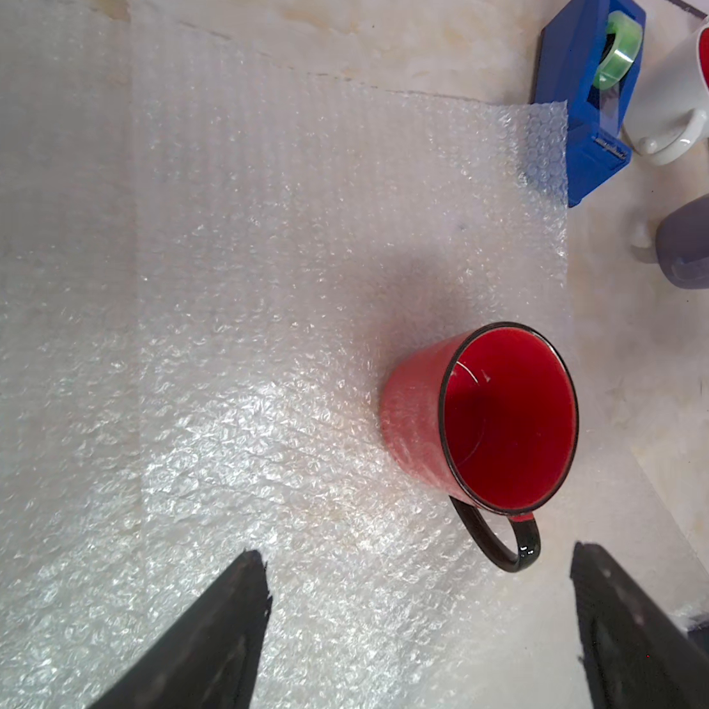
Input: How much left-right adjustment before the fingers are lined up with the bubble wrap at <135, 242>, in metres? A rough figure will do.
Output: 0.14 meters to the left or so.
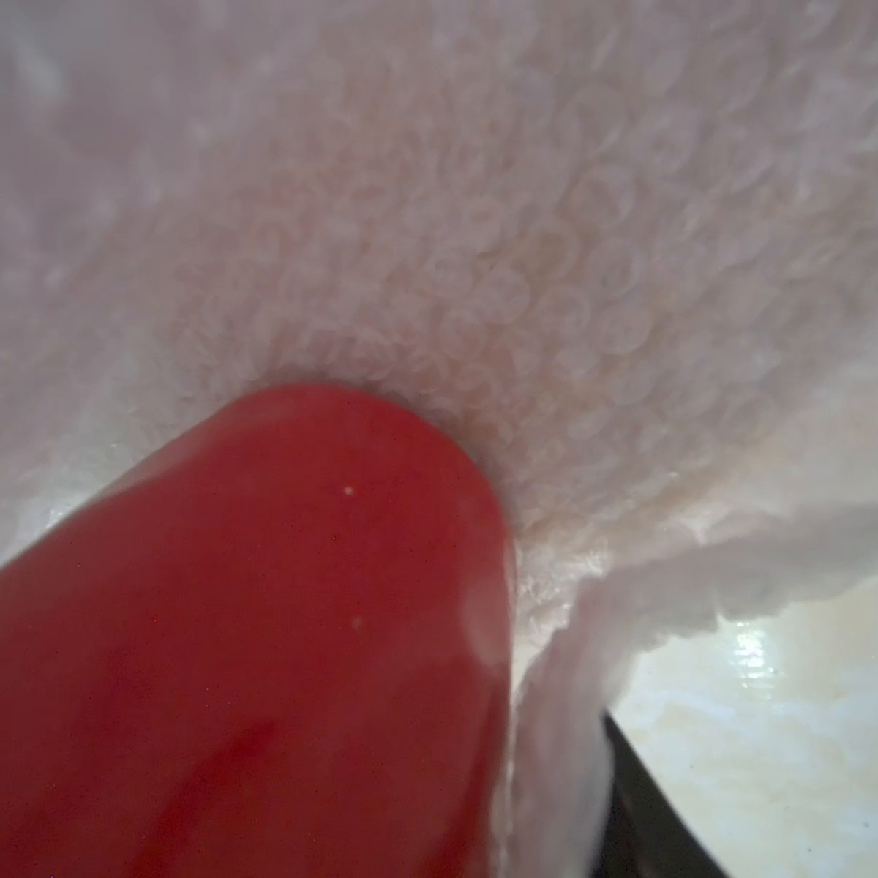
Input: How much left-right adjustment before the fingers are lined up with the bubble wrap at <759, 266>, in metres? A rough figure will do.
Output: 0.05 meters to the right or so.
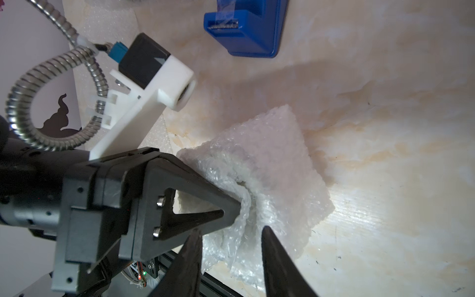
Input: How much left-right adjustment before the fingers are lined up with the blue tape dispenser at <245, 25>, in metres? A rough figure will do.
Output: 0.01 meters to the right or so.
